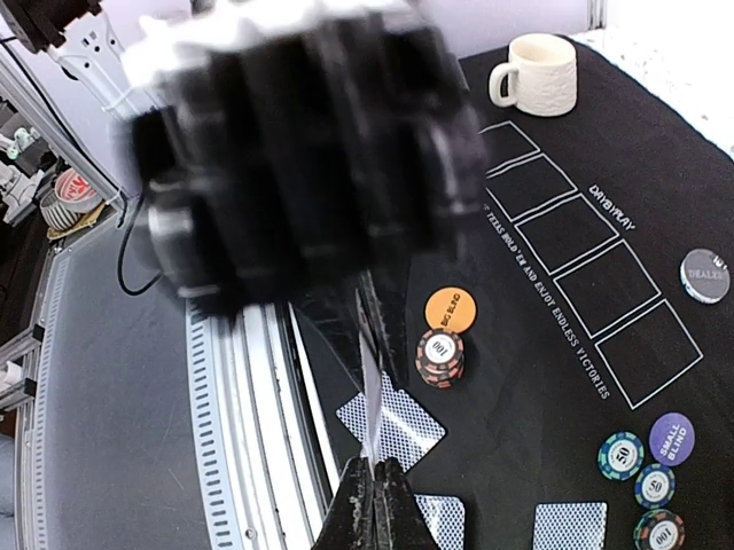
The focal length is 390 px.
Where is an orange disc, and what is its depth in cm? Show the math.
Position in the image: (452, 306)
Opposite edges: (426, 310), (476, 310)
Apparent size = 476 − 426 = 50 px
Real size ≈ 4.9 cm
Distance from the camera = focal length × real size ÷ apparent size = 390 × 4.9 ÷ 50 = 38.2 cm
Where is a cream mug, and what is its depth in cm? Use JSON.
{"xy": [539, 71], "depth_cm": 41.5}
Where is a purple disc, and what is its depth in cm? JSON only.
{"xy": [671, 435], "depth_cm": 24.4}
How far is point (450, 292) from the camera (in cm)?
37.8
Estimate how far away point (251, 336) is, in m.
0.42
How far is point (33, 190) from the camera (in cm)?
89.7
